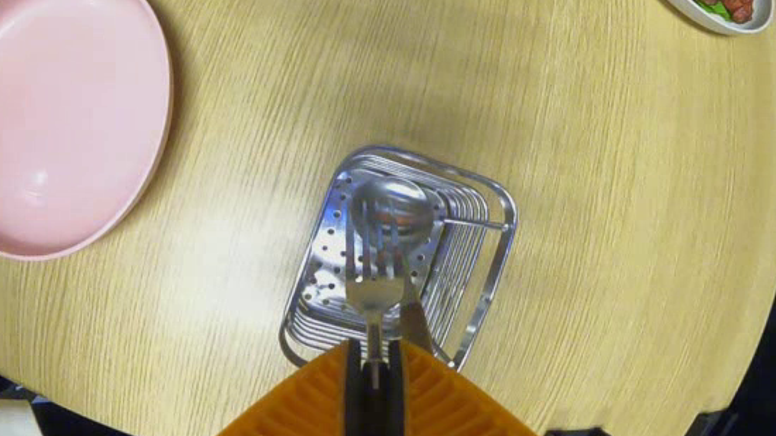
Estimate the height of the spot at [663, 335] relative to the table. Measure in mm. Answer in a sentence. Measured up from the table, the spot at [663, 335] is at 0 millimeters.
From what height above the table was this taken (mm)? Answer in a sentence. The camera is 253 millimeters above the table.
